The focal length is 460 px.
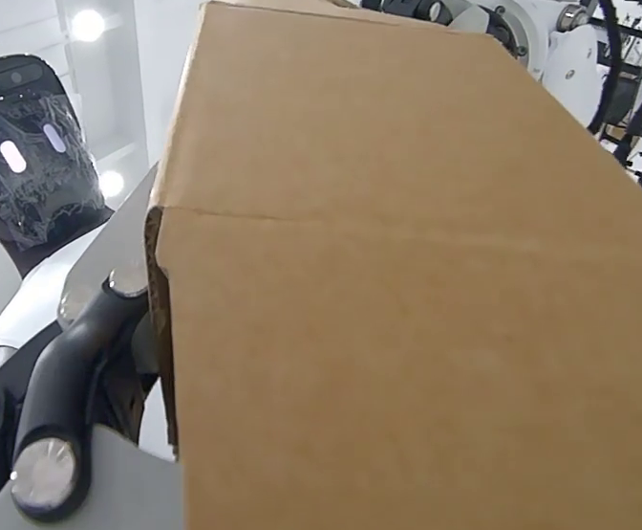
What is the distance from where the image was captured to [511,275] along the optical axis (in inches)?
2.79

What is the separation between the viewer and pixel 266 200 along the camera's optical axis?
6.8 centimetres

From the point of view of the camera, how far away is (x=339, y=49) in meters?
0.101

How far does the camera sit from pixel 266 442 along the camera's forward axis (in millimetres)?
54

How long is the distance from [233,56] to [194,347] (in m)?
0.066

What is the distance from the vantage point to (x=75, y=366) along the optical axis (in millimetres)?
71

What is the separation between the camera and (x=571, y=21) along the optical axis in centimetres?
29.6

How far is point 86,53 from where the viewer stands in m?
3.650

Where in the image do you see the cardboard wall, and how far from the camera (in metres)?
(446, 300), 0.066 metres

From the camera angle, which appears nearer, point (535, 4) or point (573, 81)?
point (535, 4)

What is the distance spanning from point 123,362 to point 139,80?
448.7cm

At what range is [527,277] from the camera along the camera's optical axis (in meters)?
0.071

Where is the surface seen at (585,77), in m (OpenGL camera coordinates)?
(0.176, 0.123, -0.319)

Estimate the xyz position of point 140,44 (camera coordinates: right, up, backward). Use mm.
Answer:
(-1654, 1967, -3705)

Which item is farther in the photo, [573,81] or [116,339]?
[573,81]

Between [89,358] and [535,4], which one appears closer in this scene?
[89,358]

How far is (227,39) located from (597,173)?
3.09 inches
